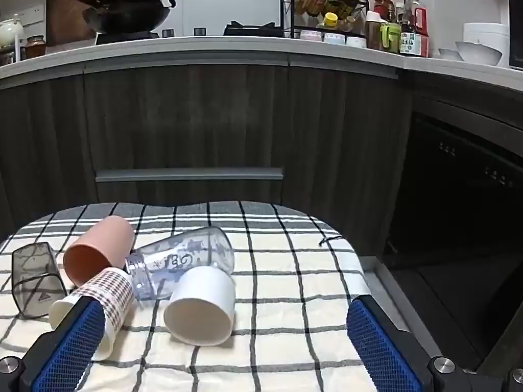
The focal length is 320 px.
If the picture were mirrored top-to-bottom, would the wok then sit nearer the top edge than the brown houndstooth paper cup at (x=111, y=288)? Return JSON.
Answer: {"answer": "no"}
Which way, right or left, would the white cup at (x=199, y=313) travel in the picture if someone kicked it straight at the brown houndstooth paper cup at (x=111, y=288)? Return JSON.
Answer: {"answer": "left"}
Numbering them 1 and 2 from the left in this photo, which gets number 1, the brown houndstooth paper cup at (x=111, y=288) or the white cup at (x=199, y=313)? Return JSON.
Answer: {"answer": "the brown houndstooth paper cup"}
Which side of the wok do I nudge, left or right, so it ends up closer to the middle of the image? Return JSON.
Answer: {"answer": "left"}
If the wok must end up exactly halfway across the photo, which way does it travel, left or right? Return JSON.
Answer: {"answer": "right"}
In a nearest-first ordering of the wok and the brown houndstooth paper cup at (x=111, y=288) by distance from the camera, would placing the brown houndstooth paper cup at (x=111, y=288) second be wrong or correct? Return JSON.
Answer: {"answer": "wrong"}
